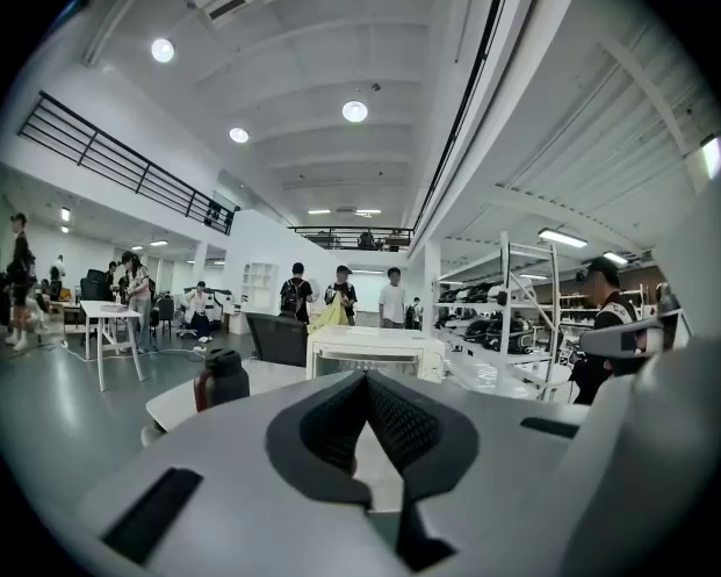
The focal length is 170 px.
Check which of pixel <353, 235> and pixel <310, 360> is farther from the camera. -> Pixel <353, 235>
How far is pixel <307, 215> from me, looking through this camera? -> 8.24 m
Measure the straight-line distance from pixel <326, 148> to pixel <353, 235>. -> 3.11 m
